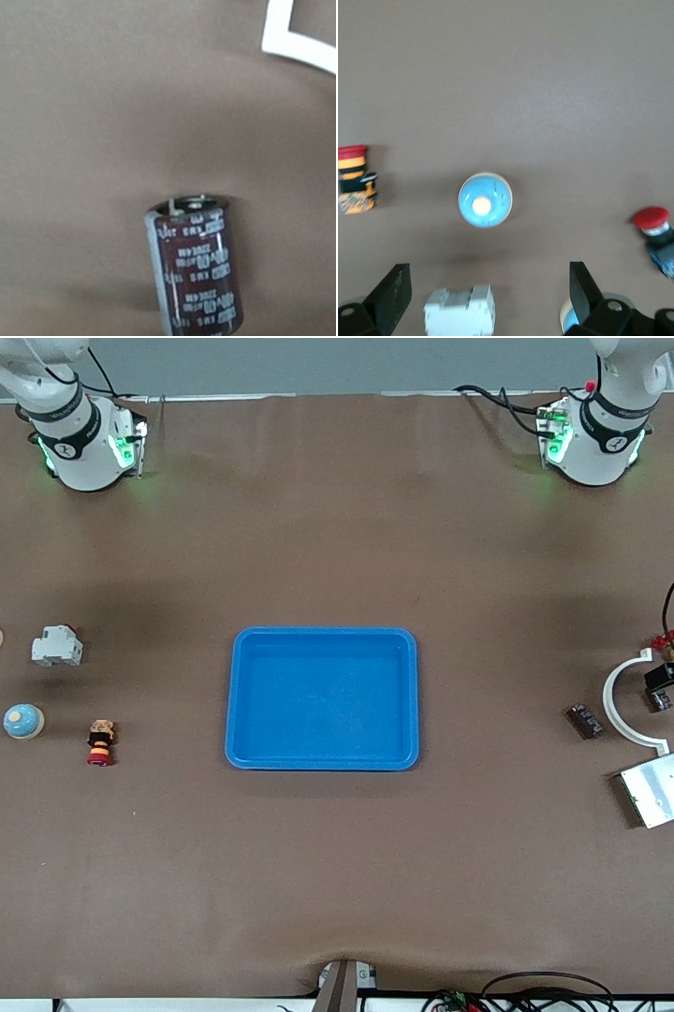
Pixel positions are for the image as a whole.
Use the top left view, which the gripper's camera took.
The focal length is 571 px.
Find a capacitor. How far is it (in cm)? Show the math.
Location: (195, 267)
Opposite edges: (154, 276), (233, 264)
Span in pixels = sqrt((233 - 154)^2 + (276 - 264)^2) = 80 px
Physical span ≈ 2.8 cm
Distance from the camera = focal length * physical span / span in pixels = 571 * 2.8 / 80 = 20.0 cm
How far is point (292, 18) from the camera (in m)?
0.201
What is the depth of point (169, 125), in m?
0.209
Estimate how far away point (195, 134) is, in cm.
21.0
